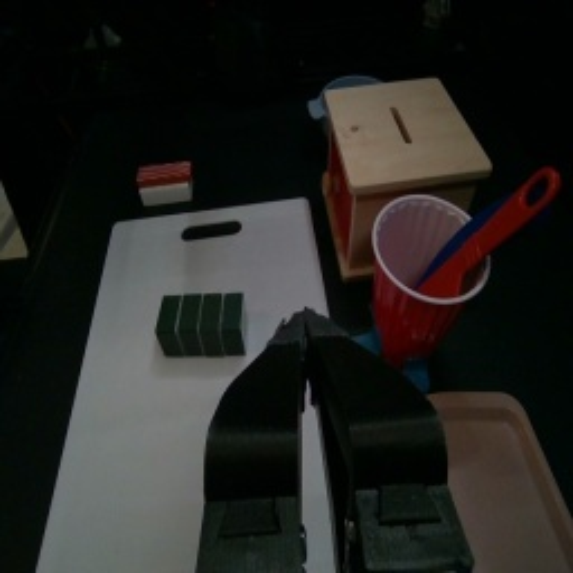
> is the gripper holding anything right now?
no, nothing
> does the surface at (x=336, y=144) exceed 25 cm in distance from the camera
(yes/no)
Yes.
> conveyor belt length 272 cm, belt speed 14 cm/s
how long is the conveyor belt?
The conveyor belt is 272 cm long.
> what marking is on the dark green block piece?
thin pale lines dividing it
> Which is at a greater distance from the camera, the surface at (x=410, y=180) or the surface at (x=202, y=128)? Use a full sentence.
Of the surface at (x=410, y=180) and the surface at (x=202, y=128), the one with the larger depth is the surface at (x=202, y=128).
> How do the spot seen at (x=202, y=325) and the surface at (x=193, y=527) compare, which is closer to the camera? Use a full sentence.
Of the surface at (x=193, y=527) and the spot seen at (x=202, y=325), the one nearer the lens is the surface at (x=193, y=527).
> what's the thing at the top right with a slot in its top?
a wooden box
